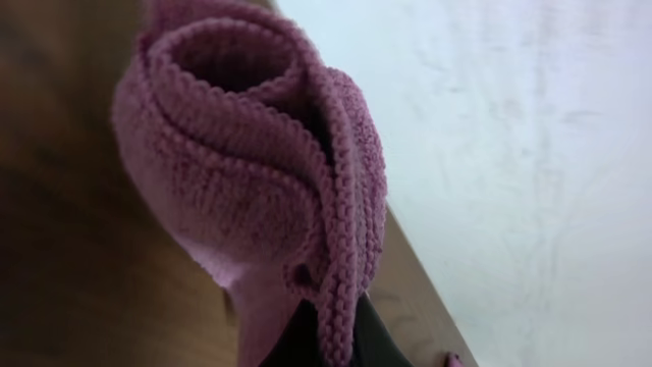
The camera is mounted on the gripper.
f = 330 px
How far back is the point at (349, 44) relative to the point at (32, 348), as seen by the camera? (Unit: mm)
I'd say 122 millimetres.
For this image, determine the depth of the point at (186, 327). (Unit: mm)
176 millimetres.
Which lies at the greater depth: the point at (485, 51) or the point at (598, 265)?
The point at (598, 265).
